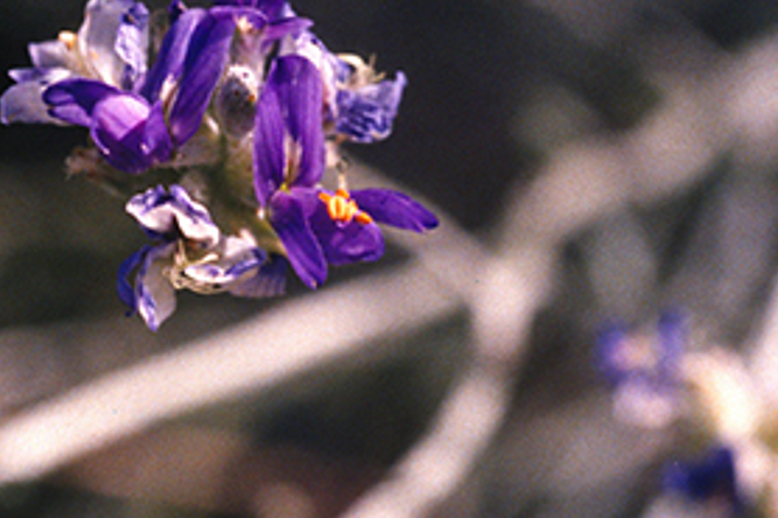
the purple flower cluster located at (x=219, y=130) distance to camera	6.8cm.
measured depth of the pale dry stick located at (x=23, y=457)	9.4cm.
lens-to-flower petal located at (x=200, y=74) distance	6.5cm.
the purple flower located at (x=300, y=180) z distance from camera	6.6cm.
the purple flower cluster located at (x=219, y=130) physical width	1.5cm.
